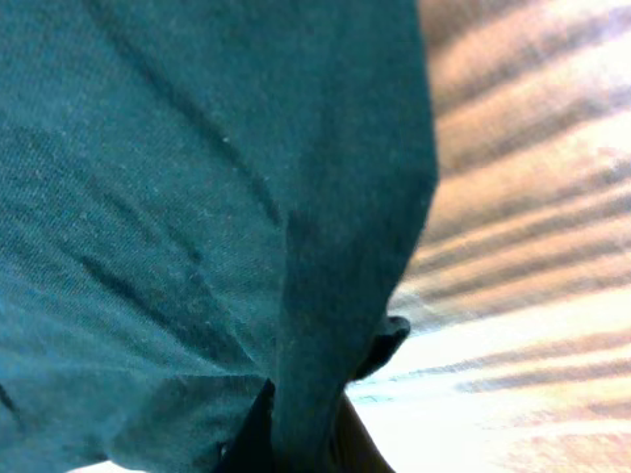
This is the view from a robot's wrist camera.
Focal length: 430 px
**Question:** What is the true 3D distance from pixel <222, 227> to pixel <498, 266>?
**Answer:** 1.9 inches

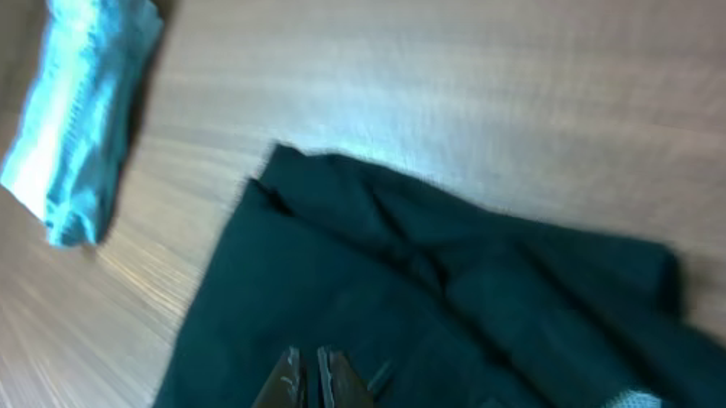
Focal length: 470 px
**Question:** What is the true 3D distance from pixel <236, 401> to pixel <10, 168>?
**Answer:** 18.8 inches

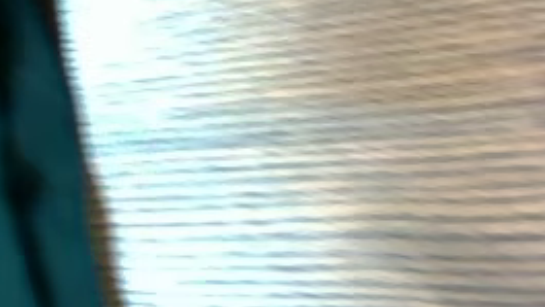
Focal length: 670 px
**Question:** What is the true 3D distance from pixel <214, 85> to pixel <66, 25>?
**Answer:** 1.3 inches

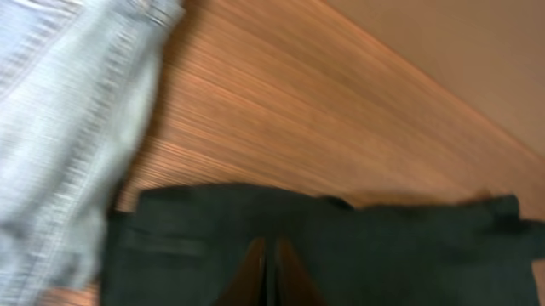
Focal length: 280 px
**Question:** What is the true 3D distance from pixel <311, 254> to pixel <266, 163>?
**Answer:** 3.8 inches

